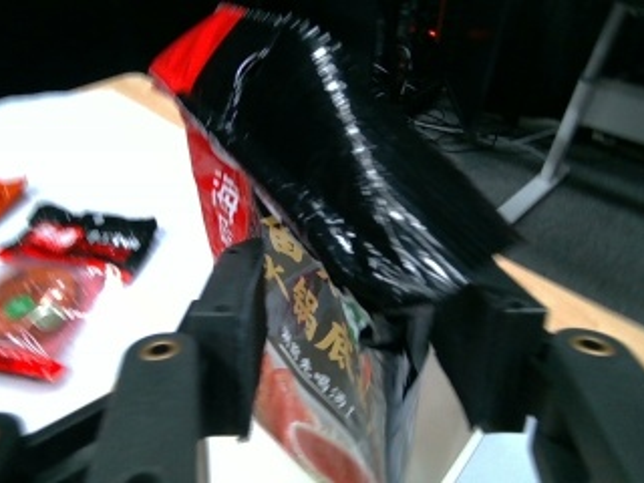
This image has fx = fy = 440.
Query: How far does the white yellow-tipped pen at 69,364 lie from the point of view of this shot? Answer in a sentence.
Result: I can't see the white yellow-tipped pen here.
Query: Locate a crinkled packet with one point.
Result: 337,250
